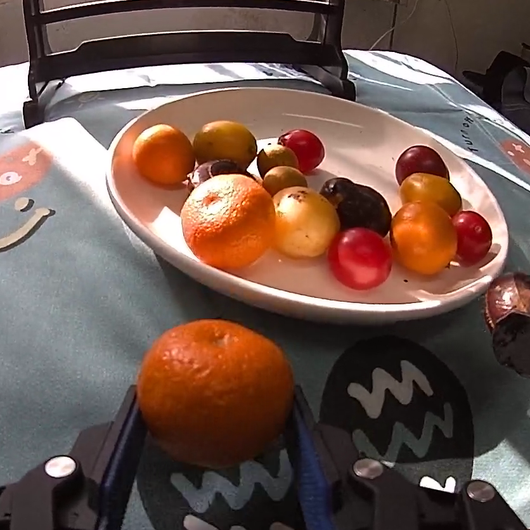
Input: Hauling the stray orange at (161, 151) over to the red tomato at (359, 254), which side of the stray orange at (161, 151) is the leading side, right or left?
Output: right
Input: Should the operator aim the camera further left or right to frame the stray orange at (161, 151) in the middle?
Output: left
Input: To slide the fruit at (214, 388) away from the red tomato at (359, 254), which way should I push it, right or left, from the camera's view?
Output: left
Input: The white plate at (362, 139) sits toward which compass direction, east or west, if this photo was taken with the camera level and looking south?
Output: west
Input: If they were exactly equal in size, which would fill less of the frame: the fruit at (214, 388) or the red tomato at (359, 254)?
Output: the red tomato
